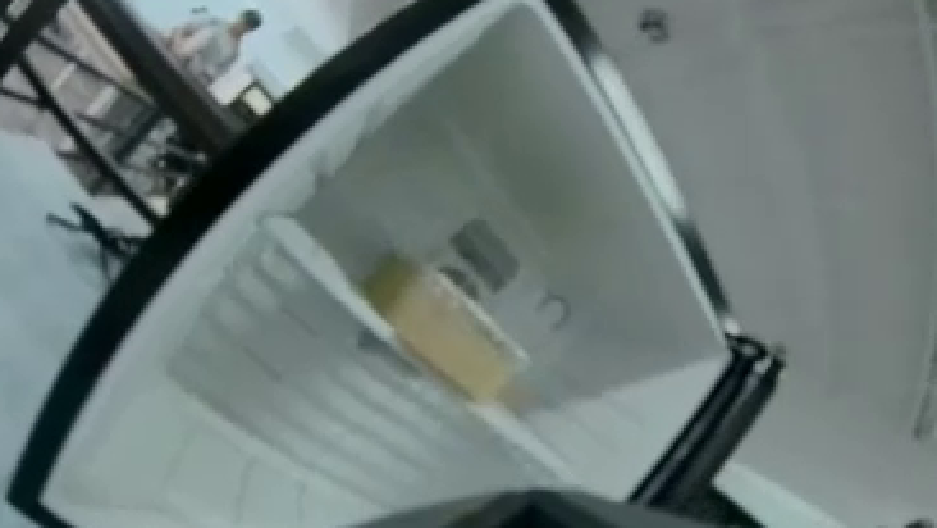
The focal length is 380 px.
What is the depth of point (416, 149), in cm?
36.6
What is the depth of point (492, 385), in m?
0.272
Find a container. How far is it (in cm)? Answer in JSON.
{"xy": [444, 331], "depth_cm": 24.6}
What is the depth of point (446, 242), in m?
0.405
